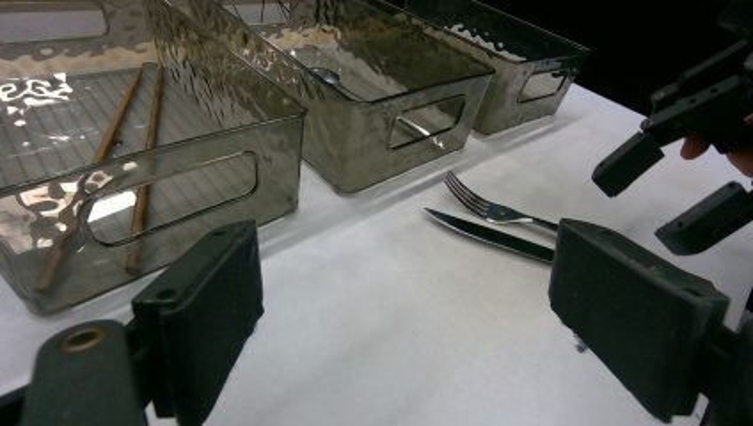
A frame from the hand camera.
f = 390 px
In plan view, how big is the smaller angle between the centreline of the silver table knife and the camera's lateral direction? 17 deg.
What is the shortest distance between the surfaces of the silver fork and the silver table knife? 1.4 centimeters.
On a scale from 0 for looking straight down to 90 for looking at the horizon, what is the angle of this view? 49 deg.
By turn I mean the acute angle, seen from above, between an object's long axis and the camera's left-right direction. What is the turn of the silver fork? 34 deg.
